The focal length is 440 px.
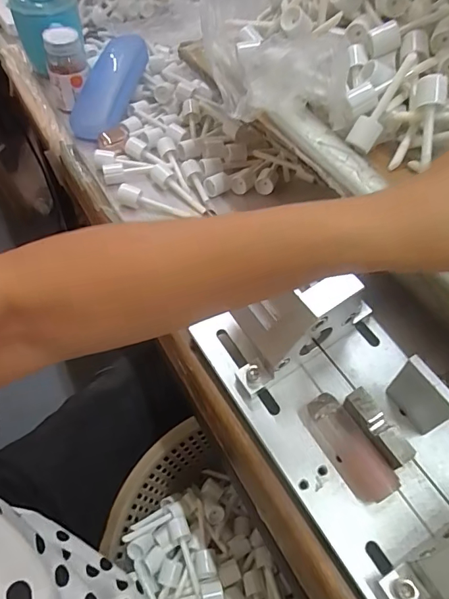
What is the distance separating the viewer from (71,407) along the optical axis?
18.72 inches

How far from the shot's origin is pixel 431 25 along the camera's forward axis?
0.339 m

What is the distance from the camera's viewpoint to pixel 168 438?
0.474 meters

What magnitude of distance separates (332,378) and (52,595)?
20.8 centimetres

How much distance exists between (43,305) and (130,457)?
0.994 ft

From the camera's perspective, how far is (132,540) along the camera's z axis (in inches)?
17.59

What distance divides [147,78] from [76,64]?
0.093 m

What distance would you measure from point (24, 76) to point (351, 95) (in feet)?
1.599

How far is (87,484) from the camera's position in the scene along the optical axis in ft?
1.481

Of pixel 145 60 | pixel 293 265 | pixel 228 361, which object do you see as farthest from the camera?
pixel 145 60

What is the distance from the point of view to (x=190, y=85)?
0.531 m

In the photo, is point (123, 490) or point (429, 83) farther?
point (123, 490)

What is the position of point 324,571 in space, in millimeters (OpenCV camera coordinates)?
(60, 164, 263)

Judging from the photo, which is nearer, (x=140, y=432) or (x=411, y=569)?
(x=411, y=569)

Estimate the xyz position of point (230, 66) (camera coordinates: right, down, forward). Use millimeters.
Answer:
(5, -208, 388)

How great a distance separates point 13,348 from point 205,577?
0.343 m

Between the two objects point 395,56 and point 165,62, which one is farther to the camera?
point 165,62

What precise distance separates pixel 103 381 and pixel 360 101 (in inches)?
14.60

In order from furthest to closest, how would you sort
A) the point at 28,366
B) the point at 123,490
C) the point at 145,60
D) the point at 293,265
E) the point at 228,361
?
the point at 145,60
the point at 123,490
the point at 228,361
the point at 28,366
the point at 293,265

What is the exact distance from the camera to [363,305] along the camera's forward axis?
0.317 metres

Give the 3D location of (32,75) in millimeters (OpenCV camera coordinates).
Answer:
(-260, -304, 590)

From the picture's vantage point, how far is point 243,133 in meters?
0.494

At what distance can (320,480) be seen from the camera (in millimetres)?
280
